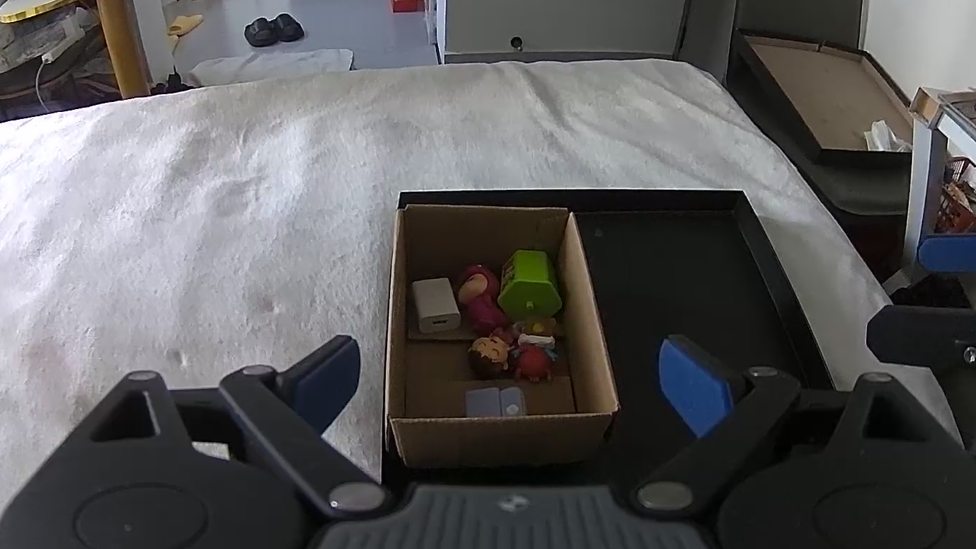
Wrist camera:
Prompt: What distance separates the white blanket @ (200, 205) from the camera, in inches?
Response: 22.4 in

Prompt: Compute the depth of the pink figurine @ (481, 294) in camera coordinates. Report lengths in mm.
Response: 446 mm

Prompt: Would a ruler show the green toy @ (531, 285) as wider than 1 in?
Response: yes

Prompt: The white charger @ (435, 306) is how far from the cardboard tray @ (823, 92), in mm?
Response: 853 mm

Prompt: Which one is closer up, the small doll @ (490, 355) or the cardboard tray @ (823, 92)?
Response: the small doll

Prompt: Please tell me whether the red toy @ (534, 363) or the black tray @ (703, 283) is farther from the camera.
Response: the black tray

